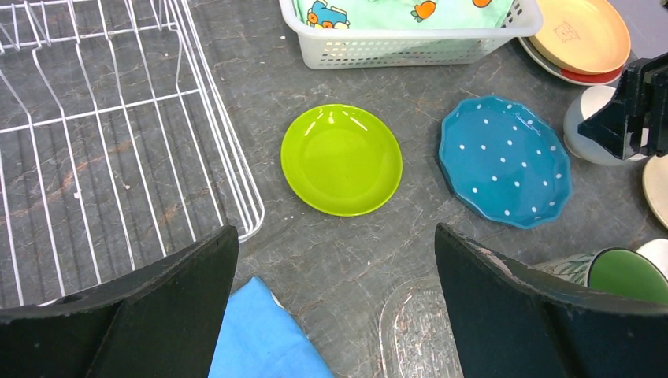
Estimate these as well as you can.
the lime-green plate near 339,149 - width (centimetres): 15
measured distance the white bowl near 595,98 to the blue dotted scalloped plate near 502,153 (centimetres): 16
